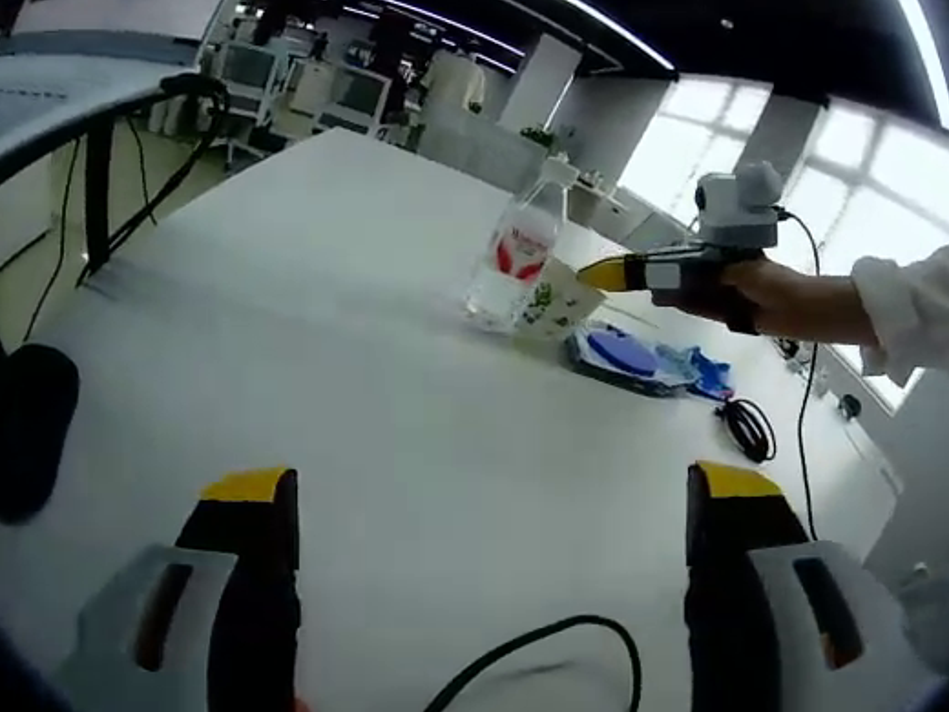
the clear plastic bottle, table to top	6.3 in.
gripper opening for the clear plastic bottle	2.1 in.
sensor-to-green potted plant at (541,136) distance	142.4 in.
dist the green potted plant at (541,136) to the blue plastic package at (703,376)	141.1 in.
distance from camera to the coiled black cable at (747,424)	18.1 in.
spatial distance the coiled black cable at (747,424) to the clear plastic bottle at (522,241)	17.3 in.
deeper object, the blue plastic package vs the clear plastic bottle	The blue plastic package.
